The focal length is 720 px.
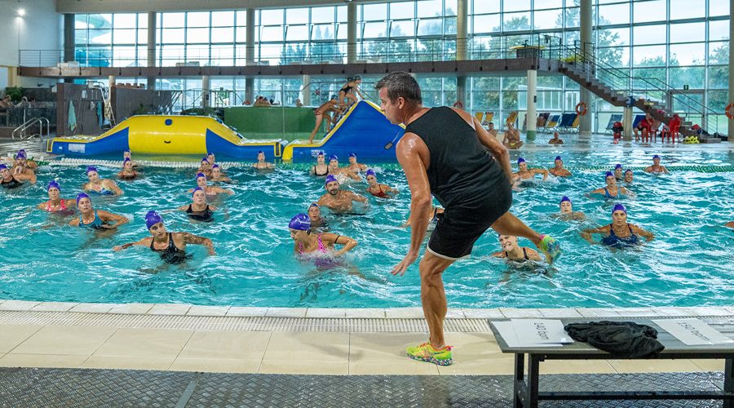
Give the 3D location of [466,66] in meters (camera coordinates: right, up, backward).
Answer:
(3.51, 4.87, -25.70)

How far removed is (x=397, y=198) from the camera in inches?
445

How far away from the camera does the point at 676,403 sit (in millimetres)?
3023

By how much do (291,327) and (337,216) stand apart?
542 centimetres

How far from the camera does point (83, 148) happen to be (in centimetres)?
1759

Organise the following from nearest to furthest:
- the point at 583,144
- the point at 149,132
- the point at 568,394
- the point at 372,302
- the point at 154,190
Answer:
the point at 568,394 < the point at 372,302 < the point at 154,190 < the point at 149,132 < the point at 583,144

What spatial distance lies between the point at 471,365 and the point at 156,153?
15.3m

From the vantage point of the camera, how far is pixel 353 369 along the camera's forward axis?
341cm

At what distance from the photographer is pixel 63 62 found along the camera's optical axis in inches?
1352

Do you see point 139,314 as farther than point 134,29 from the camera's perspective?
No

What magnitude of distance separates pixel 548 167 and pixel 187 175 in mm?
7326

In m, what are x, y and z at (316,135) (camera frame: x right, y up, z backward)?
(-1.59, 2.13, -22.66)

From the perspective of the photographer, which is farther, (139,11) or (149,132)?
(139,11)

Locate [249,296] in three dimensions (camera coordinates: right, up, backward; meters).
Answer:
(-1.03, -0.81, -6.34)

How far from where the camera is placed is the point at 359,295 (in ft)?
20.5

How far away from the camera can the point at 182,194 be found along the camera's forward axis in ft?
39.4

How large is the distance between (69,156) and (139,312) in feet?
46.7

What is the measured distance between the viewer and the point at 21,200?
1094 centimetres

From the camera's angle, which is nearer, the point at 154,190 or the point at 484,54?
the point at 154,190

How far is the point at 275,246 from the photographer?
324 inches

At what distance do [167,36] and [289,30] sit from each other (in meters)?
6.09

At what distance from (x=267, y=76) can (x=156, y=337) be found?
25978 mm

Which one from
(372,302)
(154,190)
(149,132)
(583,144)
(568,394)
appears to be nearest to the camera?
(568,394)
